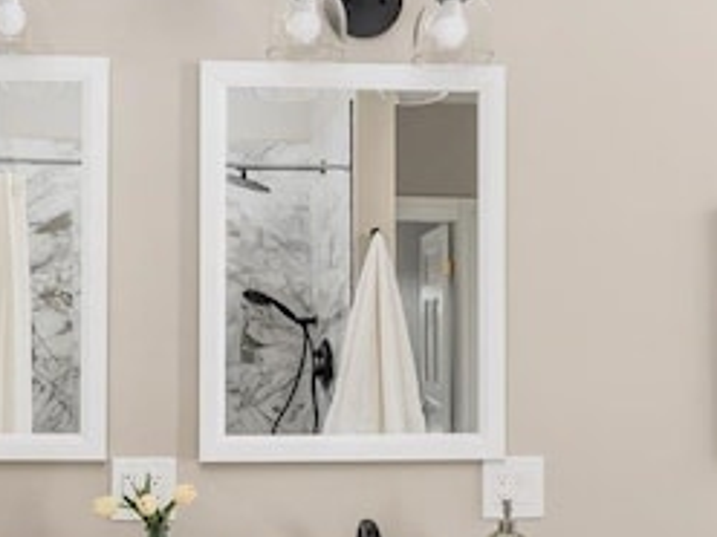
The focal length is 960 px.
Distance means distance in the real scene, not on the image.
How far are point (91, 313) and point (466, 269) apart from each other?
77 cm

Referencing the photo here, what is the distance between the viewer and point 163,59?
195 centimetres

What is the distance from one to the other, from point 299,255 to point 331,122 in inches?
11.0

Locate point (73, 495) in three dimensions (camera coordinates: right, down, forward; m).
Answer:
(-0.58, 0.46, 1.88)

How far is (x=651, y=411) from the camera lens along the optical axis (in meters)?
2.11

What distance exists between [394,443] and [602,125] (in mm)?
791

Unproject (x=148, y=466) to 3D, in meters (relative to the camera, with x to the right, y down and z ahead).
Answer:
(-0.43, 0.40, 1.90)

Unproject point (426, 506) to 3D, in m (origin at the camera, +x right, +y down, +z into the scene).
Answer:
(0.13, 0.49, 2.01)

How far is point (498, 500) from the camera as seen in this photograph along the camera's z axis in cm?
203

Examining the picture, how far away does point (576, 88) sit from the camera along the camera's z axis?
6.92ft

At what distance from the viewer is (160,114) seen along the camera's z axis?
6.38 feet

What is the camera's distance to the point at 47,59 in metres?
1.89

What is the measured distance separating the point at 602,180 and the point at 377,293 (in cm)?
54

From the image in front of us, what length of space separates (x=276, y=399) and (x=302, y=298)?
0.21m

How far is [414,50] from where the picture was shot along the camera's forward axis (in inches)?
78.2

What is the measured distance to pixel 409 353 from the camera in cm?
200

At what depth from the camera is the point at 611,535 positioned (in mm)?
2083

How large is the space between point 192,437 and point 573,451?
792 millimetres
